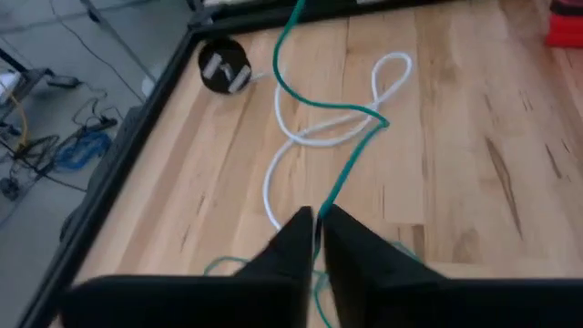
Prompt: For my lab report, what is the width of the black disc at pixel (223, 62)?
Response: Something like 0.065 m.

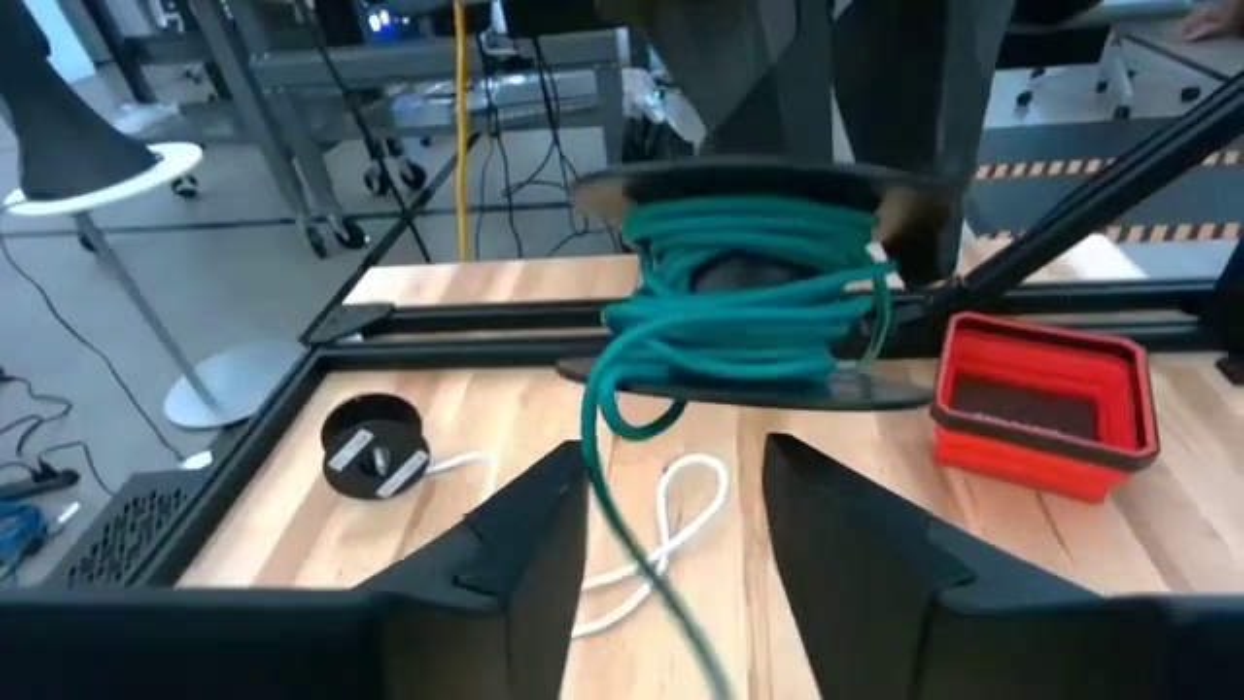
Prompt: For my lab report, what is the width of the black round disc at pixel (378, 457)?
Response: Something like 0.066 m.

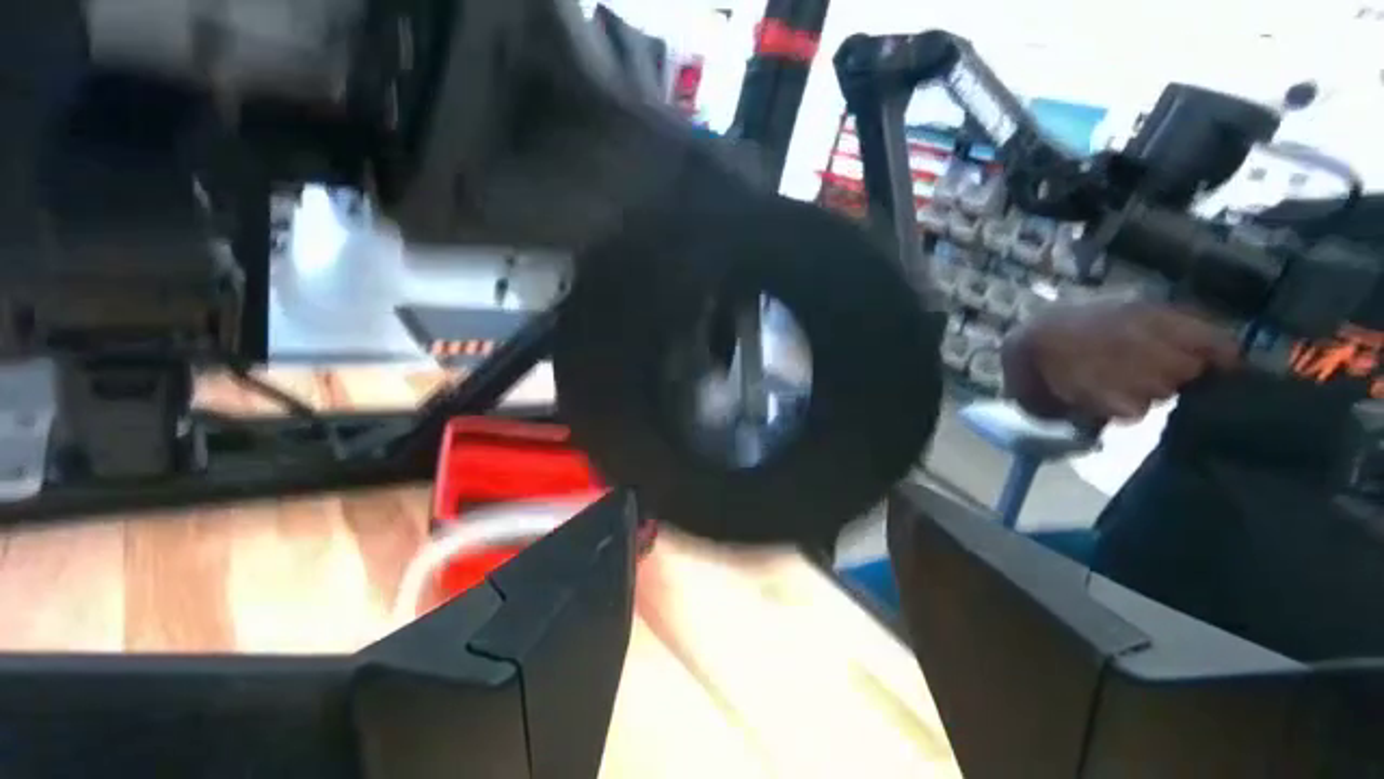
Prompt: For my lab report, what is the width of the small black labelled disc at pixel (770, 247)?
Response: Something like 0.066 m.

